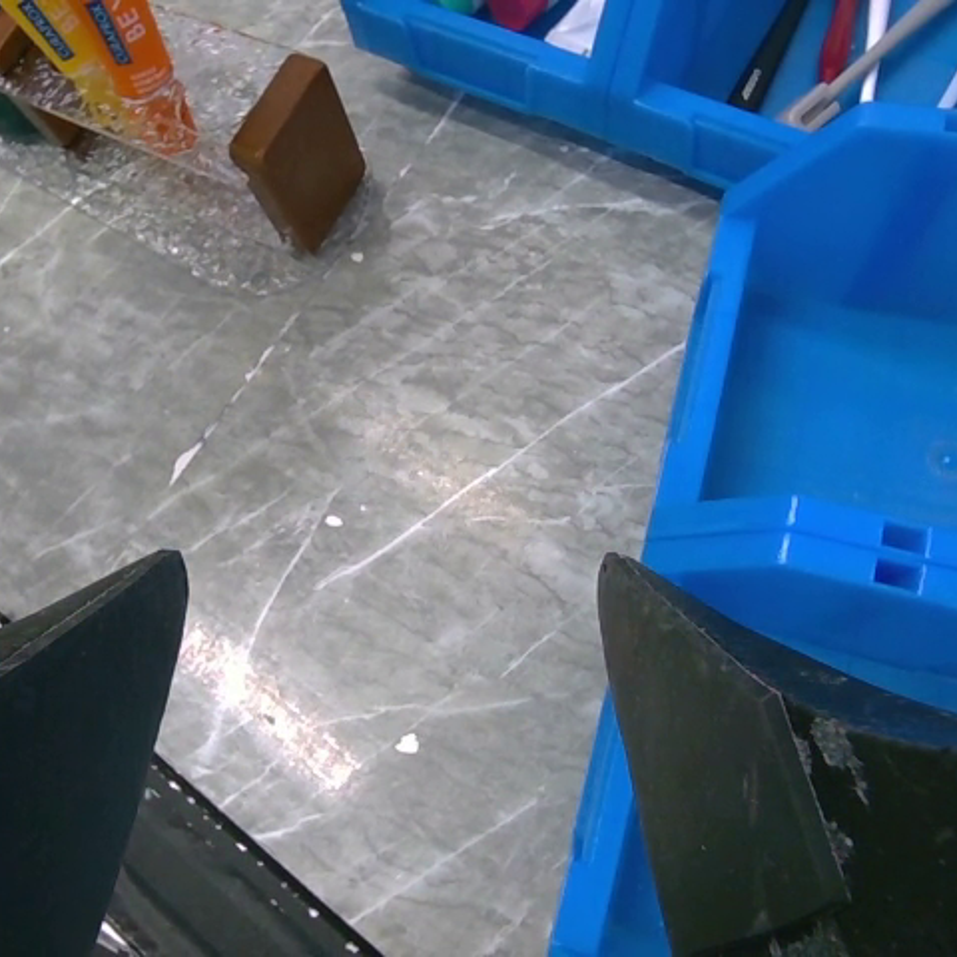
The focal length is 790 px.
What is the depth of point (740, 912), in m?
0.08
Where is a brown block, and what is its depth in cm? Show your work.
Location: (296, 150)
Edges: (265, 208), (340, 100)
Size in the image = sqrt((340 - 265)^2 + (208 - 100)^2) = 131 px
Physical size ≈ 6.4 cm
Distance = focal length * physical size / size in the image = 790 * 6.4 / 131 = 38.6 cm
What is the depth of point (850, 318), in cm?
34.9
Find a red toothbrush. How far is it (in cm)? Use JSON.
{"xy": [836, 44], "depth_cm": 38.0}
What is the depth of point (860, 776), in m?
0.06
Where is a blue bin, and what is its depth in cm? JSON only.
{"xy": [872, 369], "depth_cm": 34.1}
